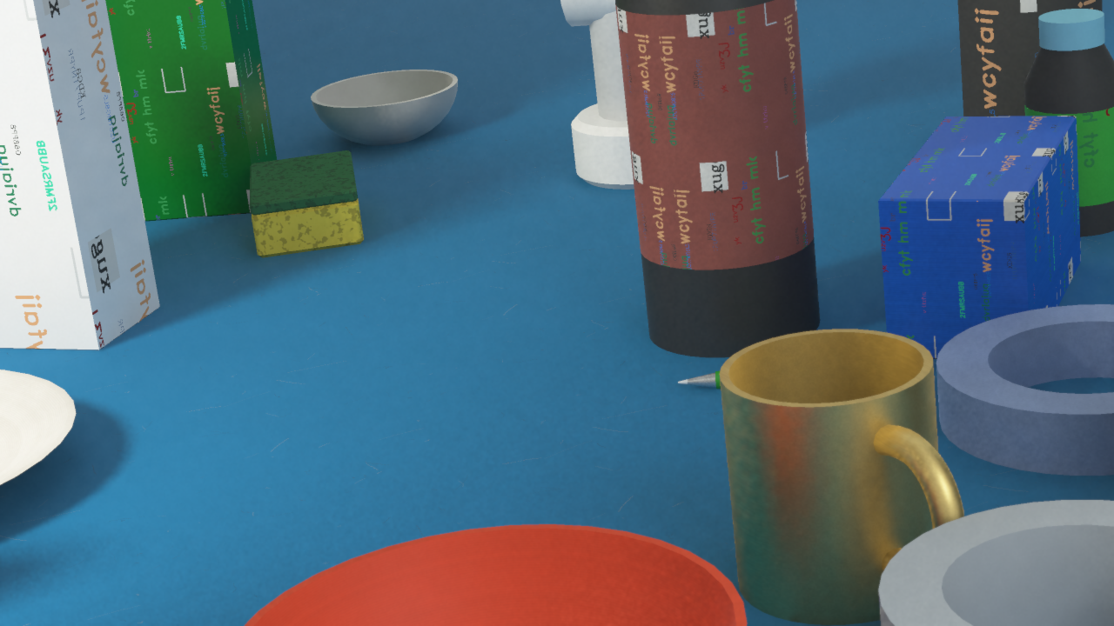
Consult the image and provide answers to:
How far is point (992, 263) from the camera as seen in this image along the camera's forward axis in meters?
0.91

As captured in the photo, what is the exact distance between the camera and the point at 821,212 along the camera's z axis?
113.8cm

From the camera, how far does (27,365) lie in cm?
104.8

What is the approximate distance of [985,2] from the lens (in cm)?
115.0

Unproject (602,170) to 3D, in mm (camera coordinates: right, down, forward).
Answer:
(25, -77, 1215)

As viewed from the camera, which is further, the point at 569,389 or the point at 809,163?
the point at 809,163

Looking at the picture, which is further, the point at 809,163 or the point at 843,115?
the point at 843,115

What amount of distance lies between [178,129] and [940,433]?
544mm

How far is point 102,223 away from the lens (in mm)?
1057

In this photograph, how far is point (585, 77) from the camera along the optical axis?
1473 mm

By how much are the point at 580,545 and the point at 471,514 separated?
142 mm

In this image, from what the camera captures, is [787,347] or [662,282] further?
[662,282]

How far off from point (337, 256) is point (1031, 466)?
1.498ft

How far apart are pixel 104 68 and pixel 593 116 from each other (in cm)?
29.3

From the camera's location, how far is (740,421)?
0.71 meters

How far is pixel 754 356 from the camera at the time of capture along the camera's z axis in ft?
2.46

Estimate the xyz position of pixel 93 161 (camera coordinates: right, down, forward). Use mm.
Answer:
(-218, -71, 1049)
